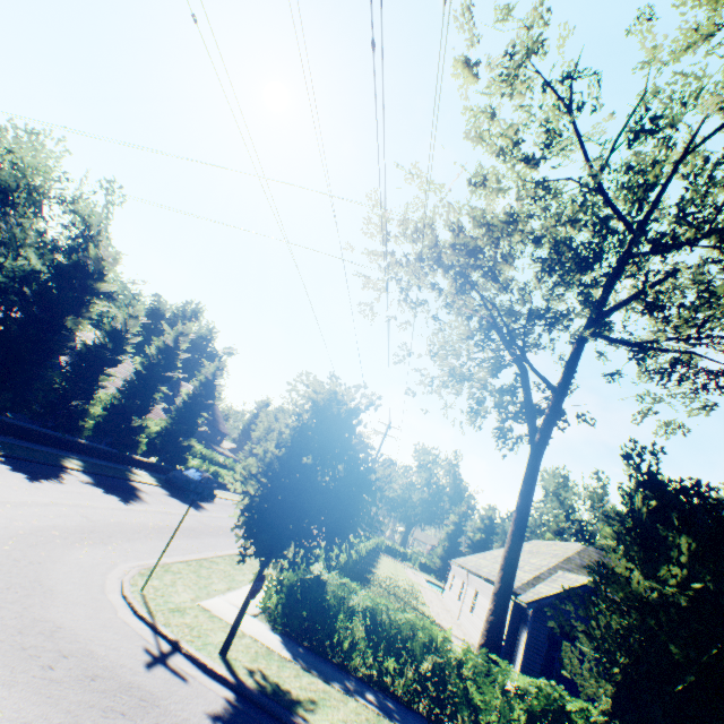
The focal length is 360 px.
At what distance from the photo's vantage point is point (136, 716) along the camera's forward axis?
498 centimetres

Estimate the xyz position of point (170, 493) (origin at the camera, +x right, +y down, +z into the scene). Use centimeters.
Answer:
(-1201, 825, 2267)

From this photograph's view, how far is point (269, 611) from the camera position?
1070 cm

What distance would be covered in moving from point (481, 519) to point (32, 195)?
211ft

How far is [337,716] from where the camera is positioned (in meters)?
7.00

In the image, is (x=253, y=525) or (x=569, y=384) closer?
(x=253, y=525)

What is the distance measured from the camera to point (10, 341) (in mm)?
17391

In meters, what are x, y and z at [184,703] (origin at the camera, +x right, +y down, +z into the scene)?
(-2.77, 5.33, 5.66)

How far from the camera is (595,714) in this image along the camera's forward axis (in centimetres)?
677

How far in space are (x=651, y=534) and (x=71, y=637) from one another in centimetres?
1084

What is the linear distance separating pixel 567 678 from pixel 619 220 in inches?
752

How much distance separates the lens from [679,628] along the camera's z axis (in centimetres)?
612

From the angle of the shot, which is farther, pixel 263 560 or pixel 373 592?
pixel 373 592

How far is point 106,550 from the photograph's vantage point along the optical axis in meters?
9.87

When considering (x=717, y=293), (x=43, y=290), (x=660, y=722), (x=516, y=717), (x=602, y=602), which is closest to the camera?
(x=660, y=722)

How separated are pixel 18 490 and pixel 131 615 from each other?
7253 millimetres

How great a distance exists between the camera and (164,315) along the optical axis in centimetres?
7581

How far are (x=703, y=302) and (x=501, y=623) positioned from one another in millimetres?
11989

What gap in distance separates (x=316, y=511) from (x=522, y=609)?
631 inches

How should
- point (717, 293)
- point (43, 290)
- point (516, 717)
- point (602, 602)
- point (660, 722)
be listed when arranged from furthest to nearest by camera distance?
point (43, 290) > point (717, 293) > point (516, 717) > point (602, 602) > point (660, 722)

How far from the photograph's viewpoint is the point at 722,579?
5.88 metres

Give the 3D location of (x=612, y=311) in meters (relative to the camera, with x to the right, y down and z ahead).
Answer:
(9.69, -1.95, 13.99)

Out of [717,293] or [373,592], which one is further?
[373,592]
